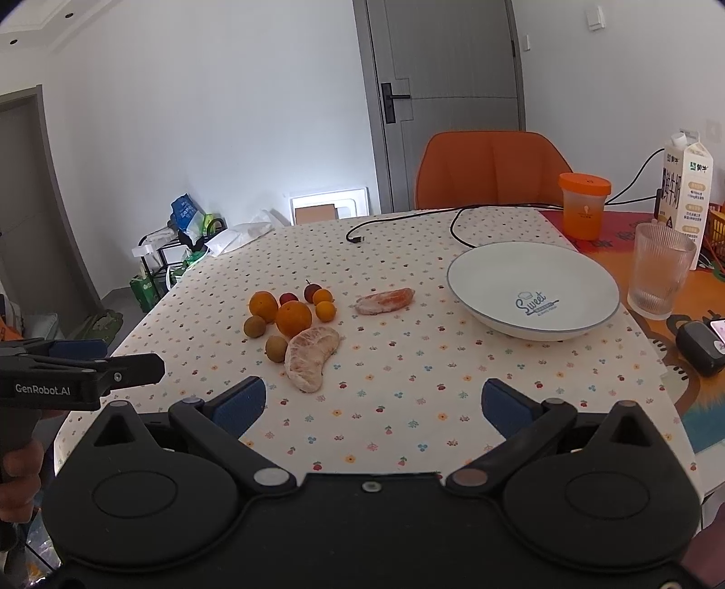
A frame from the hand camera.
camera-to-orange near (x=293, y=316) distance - 35.6 cm
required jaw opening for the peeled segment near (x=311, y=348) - 3.9 cm
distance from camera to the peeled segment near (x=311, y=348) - 33.0 cm
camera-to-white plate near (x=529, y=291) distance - 37.8 cm
